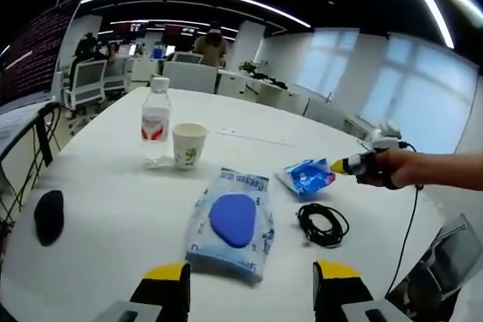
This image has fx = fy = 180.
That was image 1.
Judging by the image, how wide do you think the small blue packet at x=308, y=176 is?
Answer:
I'd put it at 7.9 centimetres.
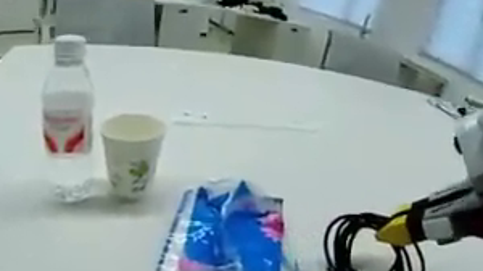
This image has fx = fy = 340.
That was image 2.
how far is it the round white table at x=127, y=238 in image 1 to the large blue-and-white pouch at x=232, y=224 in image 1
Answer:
I get 15.8 centimetres.
